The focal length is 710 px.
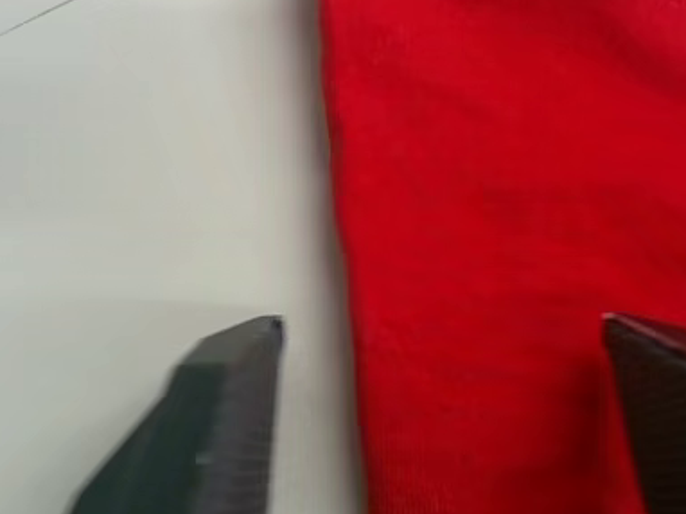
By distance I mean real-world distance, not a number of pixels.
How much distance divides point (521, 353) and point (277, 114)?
6.7cm

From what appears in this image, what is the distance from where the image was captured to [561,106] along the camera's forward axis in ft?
0.395

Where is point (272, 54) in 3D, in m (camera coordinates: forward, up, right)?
(0.143, 0.040, -0.014)

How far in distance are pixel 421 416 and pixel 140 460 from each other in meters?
0.039

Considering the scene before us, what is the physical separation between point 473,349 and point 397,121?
4.0 centimetres

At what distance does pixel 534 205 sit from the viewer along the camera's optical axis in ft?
0.366

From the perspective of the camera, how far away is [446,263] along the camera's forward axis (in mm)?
105

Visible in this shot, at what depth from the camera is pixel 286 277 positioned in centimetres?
11.9

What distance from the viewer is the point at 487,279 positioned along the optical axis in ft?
0.342

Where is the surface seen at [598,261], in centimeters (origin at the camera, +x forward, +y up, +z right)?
(10.9, -0.1, 4.0)

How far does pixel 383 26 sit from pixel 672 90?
5.2 cm

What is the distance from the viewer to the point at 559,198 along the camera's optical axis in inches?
4.42

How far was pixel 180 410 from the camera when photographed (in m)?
0.069

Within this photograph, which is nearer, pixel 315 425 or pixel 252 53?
pixel 315 425

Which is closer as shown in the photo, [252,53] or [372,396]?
[372,396]

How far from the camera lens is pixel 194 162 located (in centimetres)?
12.8

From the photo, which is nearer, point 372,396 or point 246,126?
point 372,396

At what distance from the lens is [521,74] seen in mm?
123

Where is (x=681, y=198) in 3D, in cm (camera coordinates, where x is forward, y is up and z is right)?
(11.4, 1.0, 5.5)

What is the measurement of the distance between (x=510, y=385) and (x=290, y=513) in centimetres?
3.6

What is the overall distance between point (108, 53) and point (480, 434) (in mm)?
102
